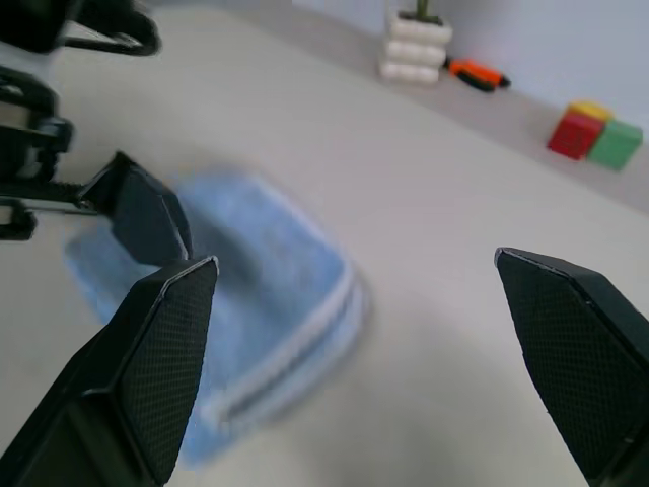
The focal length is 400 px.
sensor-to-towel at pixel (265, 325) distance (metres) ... 0.212
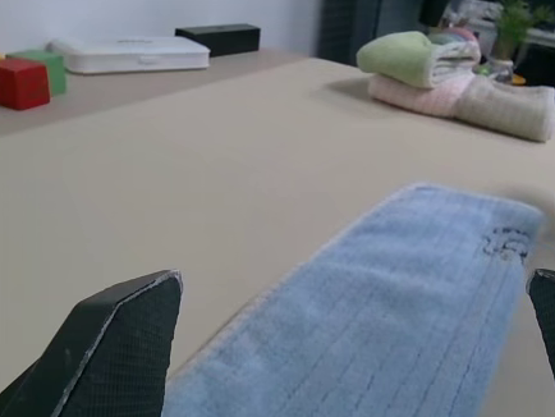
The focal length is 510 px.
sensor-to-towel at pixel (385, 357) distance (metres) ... 0.221
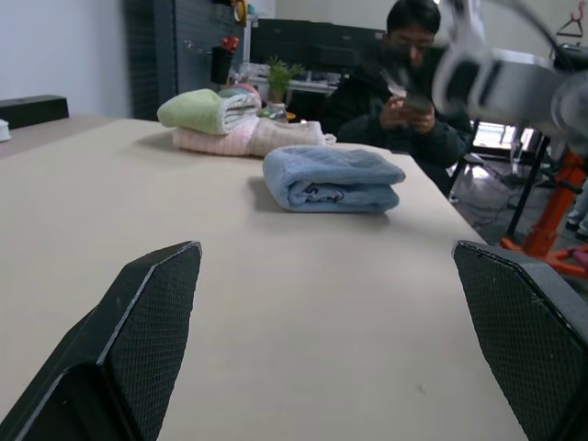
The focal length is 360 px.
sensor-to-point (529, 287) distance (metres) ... 0.071
